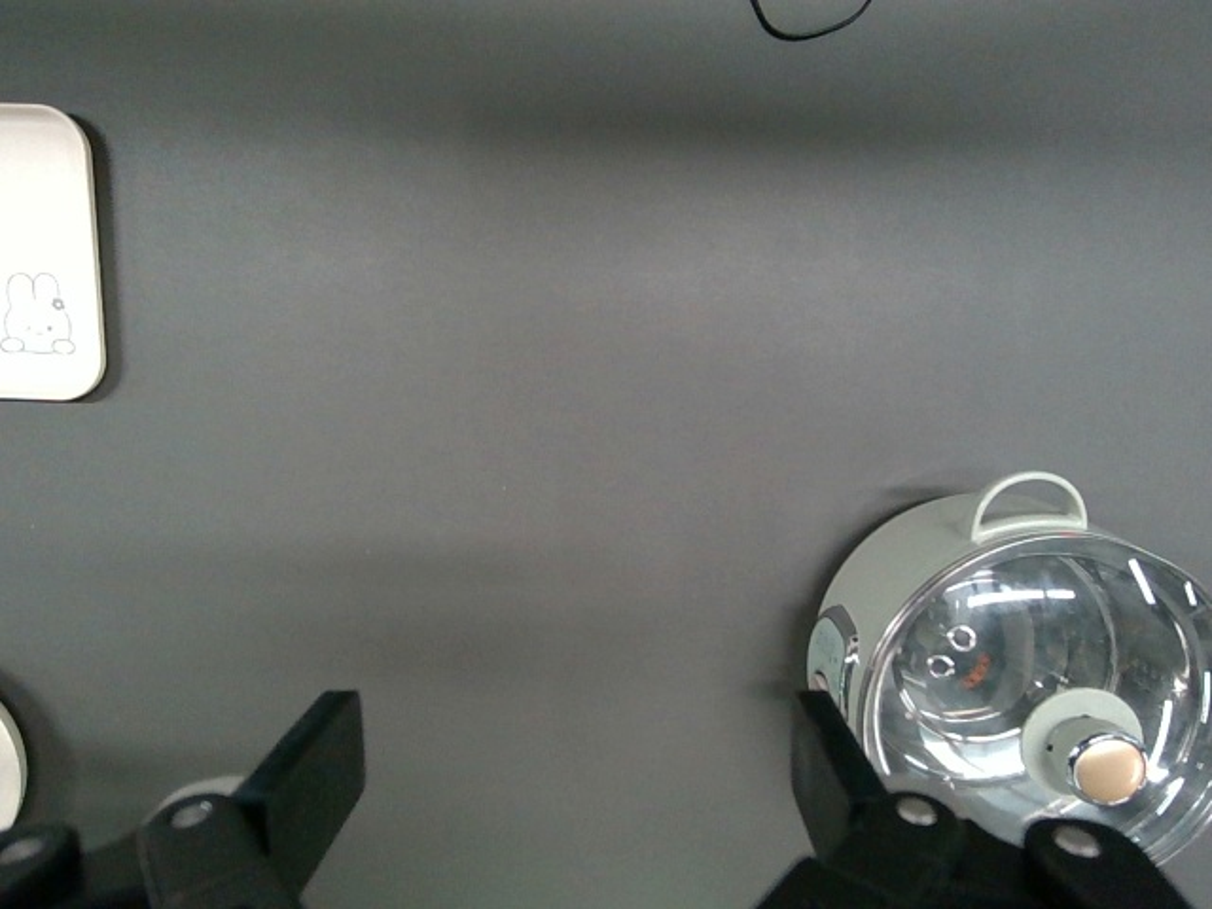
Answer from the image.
- I need the width of the lid knob. Tell me briefly.
- 40 millimeters wide.
- Camera distance of the lid knob? Tell me briefly.
- It's about 407 millimeters away.
